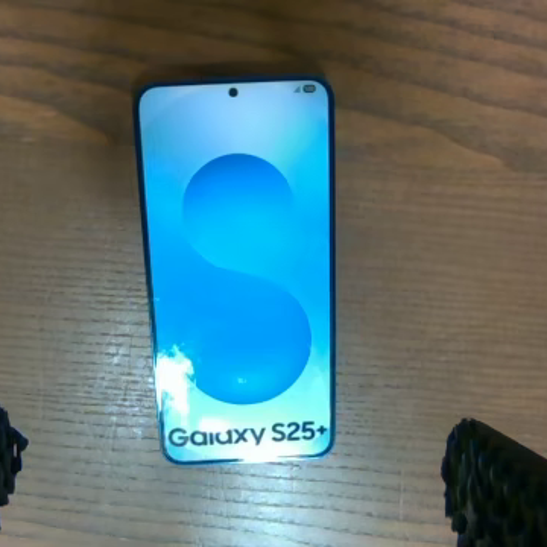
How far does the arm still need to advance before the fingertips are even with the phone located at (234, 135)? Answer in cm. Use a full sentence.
The forward offset of the phone from the gripper's fingertips along the tool axis is 12.0 cm.
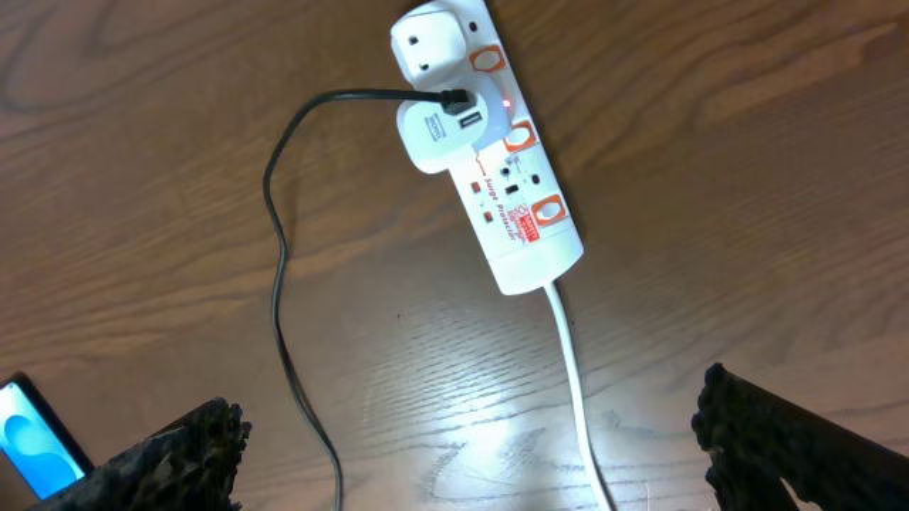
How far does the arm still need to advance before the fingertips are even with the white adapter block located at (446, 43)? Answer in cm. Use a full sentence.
The forward offset of the white adapter block located at (446, 43) from the gripper's fingertips along the tool axis is 25.9 cm.
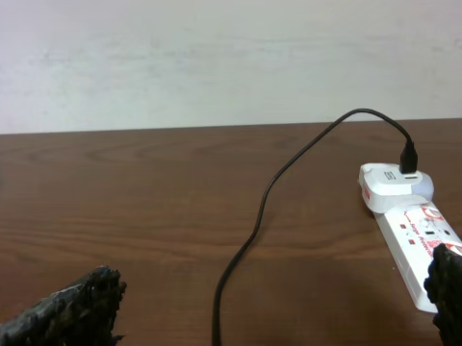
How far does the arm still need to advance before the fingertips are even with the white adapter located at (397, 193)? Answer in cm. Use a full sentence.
The forward offset of the white adapter located at (397, 193) from the gripper's fingertips along the tool axis is 21.4 cm.
